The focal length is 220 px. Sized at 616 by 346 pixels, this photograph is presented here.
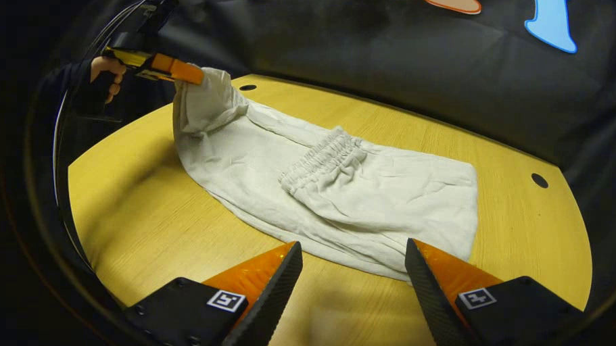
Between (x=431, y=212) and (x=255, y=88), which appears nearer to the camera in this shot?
(x=431, y=212)

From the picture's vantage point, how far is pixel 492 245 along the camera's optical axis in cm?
20.1

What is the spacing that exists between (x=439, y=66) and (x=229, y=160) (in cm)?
49.3

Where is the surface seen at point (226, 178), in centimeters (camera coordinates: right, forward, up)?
(-12.4, 31.3, -1.0)

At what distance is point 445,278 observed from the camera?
0.275 ft

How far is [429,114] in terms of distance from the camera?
0.47m

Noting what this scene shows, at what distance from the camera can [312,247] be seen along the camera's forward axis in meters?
0.23

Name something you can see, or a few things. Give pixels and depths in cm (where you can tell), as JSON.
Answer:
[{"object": "elastic waistband", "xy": [322, 159], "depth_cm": 28.7}, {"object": "wooden table", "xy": [143, 204]}, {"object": "cream trousers", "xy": [338, 191], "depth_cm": 27.4}]

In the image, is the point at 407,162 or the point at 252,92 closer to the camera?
the point at 407,162

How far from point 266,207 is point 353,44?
0.47 metres

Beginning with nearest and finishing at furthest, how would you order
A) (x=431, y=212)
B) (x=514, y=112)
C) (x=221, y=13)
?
(x=431, y=212)
(x=514, y=112)
(x=221, y=13)

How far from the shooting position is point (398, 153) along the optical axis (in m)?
0.33

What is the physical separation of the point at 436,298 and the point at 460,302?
0.01 m

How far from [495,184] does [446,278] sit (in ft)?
1.12

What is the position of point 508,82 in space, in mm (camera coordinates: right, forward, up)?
(437, 285, 227)

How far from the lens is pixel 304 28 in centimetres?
47.0

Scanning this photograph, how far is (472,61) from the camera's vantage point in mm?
312

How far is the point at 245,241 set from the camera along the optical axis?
245 mm
